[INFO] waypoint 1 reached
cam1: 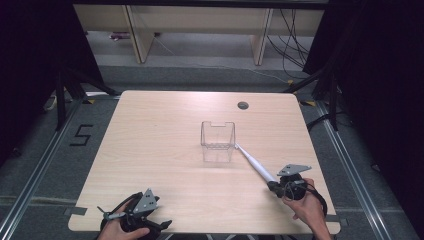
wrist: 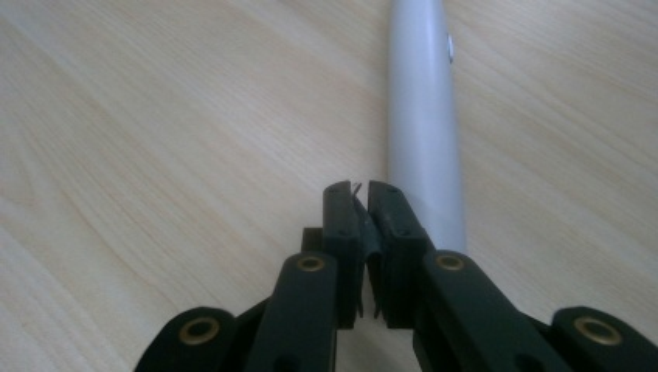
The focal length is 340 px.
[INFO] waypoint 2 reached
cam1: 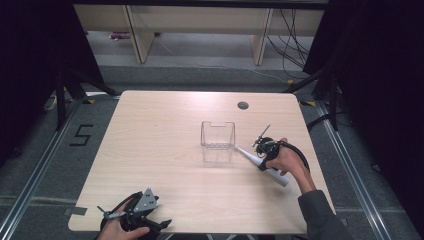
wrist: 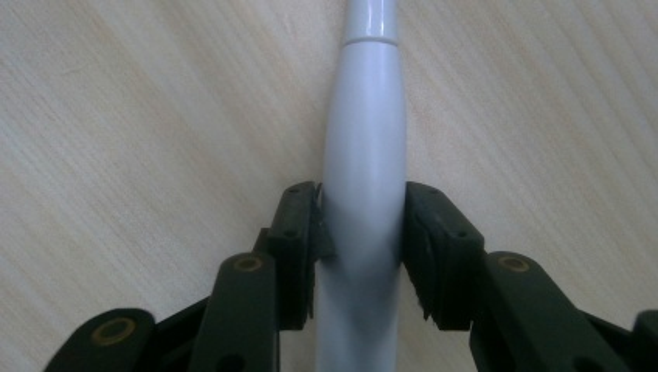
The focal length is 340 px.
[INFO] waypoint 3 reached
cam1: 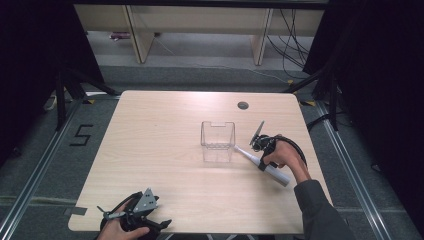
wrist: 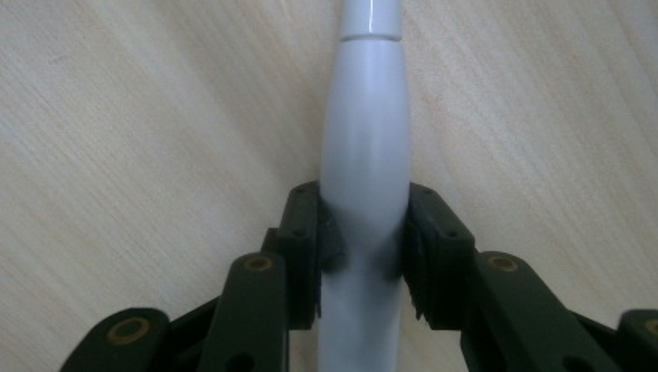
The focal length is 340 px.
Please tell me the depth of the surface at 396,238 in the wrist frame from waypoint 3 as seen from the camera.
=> 3.4 inches
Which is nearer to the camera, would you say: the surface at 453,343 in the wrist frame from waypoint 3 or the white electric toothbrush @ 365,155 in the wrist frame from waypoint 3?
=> The white electric toothbrush @ 365,155 in the wrist frame from waypoint 3
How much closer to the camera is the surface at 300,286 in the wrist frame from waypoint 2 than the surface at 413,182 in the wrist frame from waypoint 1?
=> 1.2 inches
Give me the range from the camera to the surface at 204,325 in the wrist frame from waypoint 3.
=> 2.6 inches
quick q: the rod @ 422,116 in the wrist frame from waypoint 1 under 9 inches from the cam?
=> Yep
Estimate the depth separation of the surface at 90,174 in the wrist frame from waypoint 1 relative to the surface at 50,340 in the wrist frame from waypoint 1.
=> 0.9 inches
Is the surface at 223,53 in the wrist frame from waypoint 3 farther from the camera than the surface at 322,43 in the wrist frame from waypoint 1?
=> Nope
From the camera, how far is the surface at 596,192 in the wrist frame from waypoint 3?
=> 4.5 inches
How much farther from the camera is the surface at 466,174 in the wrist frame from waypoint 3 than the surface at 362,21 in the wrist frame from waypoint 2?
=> 1.1 inches
